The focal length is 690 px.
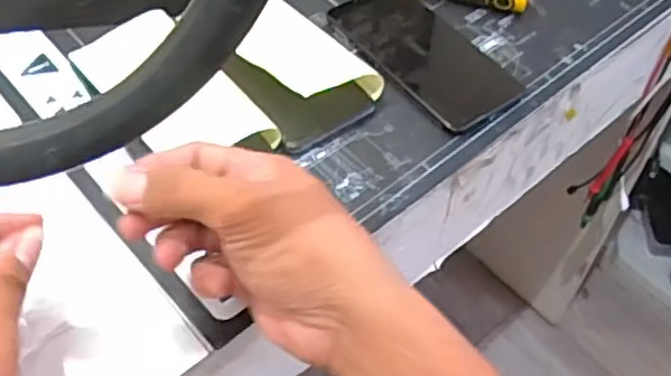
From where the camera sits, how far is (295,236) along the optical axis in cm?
30.0

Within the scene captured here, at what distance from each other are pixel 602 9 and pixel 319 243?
367 mm

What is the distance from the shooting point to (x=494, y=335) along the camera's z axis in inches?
48.87

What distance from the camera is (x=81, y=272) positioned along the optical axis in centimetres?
41.1

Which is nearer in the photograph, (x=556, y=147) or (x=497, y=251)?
(x=556, y=147)

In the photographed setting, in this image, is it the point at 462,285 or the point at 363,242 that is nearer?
the point at 363,242

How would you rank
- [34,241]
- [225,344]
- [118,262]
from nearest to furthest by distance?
[34,241], [225,344], [118,262]

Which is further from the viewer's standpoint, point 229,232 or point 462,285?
point 462,285

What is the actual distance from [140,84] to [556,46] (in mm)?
392

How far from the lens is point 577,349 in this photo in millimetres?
1187

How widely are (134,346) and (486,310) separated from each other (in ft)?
3.12

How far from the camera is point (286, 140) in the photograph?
1.489ft

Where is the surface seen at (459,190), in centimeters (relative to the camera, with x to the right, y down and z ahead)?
(8.5, 0.2, 46.9)

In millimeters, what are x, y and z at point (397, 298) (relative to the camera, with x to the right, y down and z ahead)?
(27, 47, 298)

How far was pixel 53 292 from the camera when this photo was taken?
397mm

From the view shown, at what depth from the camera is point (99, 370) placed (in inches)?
14.96

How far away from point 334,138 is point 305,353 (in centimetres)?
17.6

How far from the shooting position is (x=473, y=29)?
20.58 inches

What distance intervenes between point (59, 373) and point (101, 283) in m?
0.06

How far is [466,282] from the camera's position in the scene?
125.6cm

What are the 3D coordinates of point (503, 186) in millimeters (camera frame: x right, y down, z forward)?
(129, -1, 526)

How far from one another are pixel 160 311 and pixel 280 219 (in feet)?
0.49

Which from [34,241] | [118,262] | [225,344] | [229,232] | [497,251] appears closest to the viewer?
[229,232]
